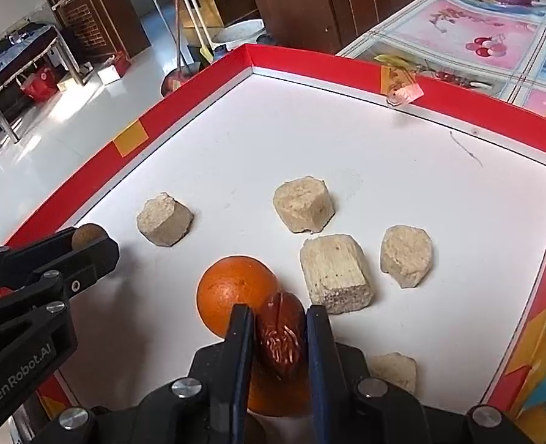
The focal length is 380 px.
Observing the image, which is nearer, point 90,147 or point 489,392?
point 489,392

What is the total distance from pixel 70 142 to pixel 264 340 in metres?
2.667

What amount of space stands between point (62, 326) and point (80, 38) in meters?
4.480

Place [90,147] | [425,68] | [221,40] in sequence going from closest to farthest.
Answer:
[425,68]
[221,40]
[90,147]

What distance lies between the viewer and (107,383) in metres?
0.154

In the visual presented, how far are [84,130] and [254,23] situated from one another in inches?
56.31

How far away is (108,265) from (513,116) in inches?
9.14

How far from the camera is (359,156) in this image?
0.211m

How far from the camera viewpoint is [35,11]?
11.322 feet

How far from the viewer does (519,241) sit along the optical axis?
0.151 meters

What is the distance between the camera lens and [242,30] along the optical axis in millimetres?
1701

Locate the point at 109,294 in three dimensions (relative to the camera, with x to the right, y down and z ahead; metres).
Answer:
(-0.089, 0.039, 0.188)

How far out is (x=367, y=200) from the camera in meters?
0.188

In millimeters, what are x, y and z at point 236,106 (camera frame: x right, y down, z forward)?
(-27, -87, 275)

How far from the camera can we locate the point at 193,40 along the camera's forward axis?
205.2 cm

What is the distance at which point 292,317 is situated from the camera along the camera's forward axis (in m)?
0.113

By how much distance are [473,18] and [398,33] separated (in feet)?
0.359

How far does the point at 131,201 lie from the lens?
0.234 m

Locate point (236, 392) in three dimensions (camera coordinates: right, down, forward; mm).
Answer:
(-8, 37, 76)

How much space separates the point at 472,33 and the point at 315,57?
7.33 inches

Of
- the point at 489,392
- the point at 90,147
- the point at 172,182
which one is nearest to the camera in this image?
the point at 489,392

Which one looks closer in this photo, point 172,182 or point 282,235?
point 282,235

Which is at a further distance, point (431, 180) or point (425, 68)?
point (425, 68)
